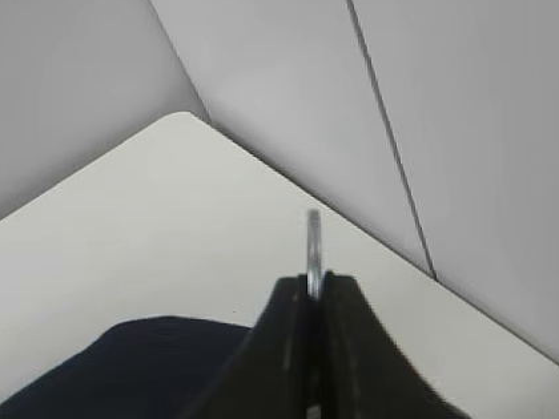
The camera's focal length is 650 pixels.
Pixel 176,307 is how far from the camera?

Roughly 49.6cm.

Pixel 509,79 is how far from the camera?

Roughly 24.2cm.

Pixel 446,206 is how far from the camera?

Roughly 35.2cm.

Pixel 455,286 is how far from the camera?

Roughly 40.5cm.

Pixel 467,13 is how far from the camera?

Roughly 24.0cm.

